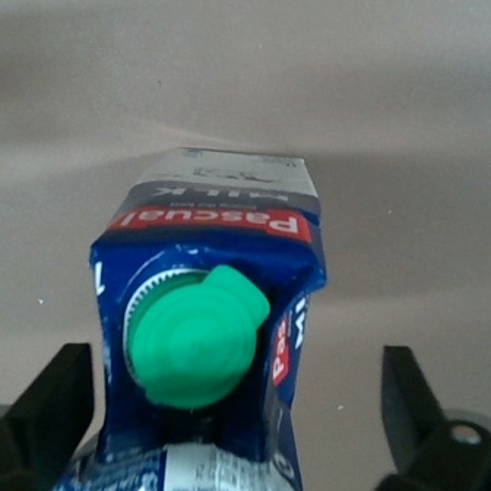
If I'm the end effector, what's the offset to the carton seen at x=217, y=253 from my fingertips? Shift 0.2 centimetres left, 4.6 centimetres up and 2.8 centimetres back.
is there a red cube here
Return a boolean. false
